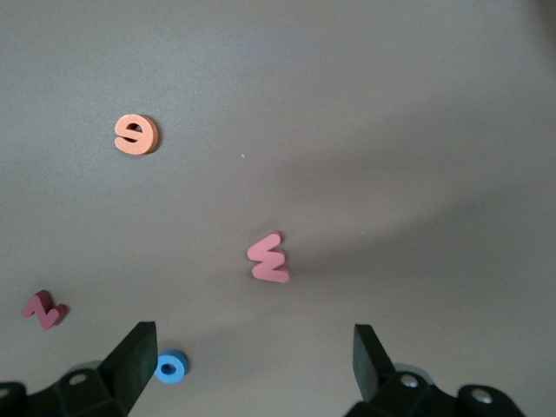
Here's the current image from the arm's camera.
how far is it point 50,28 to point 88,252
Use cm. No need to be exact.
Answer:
It comes to 15 centimetres.
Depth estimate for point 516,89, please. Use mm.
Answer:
That's 203 millimetres.
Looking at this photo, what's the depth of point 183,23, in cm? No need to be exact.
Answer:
20 centimetres, roughly.
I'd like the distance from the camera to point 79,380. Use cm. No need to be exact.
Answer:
Close to 10 centimetres.
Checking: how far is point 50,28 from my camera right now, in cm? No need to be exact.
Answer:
Estimated at 21 centimetres.
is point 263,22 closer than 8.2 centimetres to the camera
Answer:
no
